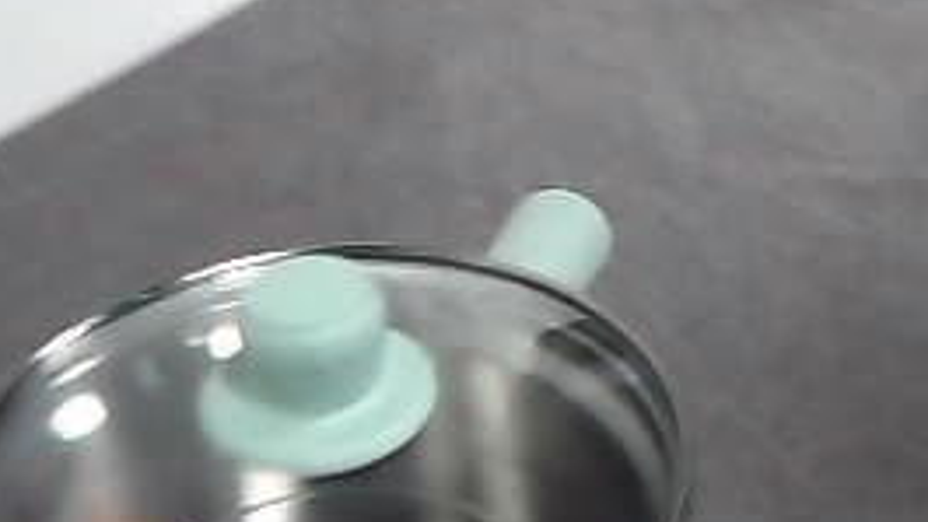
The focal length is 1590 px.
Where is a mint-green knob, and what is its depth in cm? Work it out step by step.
Pixel: (327, 390)
Endpoints: (287, 469), (370, 275)
Span in pixels = sqrt((370 - 287)**2 + (469 - 275)**2) = 211 px
Actual span ~ 4.2 cm
Distance from the camera = focal length * actual span / span in pixels = 1590 * 4.2 / 211 = 31.6 cm
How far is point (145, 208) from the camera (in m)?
0.707
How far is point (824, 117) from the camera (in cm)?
73.9
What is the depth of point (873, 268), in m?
0.636
